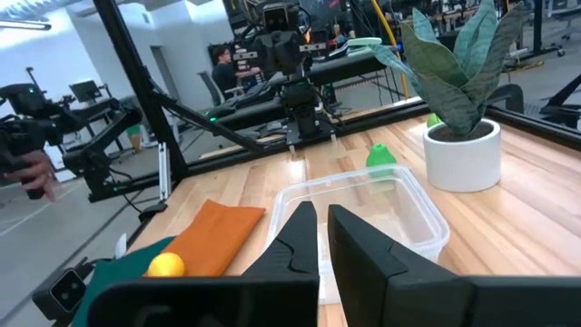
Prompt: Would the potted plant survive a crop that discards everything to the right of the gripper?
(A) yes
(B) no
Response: (B)

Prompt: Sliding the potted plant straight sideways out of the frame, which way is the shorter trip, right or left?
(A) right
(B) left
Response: (A)

